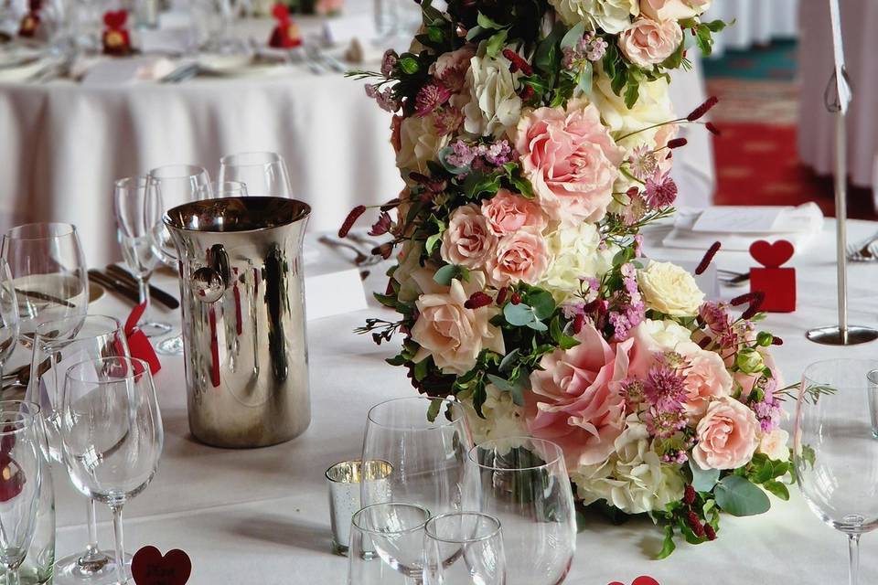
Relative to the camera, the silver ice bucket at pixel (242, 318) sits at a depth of 1.43m.
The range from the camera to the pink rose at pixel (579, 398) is 1.29m.
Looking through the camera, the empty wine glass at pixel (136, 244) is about 1.72m away.
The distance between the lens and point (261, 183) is 1.77m.
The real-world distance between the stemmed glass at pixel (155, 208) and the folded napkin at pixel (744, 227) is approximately 0.65m.
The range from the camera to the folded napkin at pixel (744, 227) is 1.89m.
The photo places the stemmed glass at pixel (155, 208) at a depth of 1.72m.
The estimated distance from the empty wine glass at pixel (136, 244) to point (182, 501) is 0.42m.
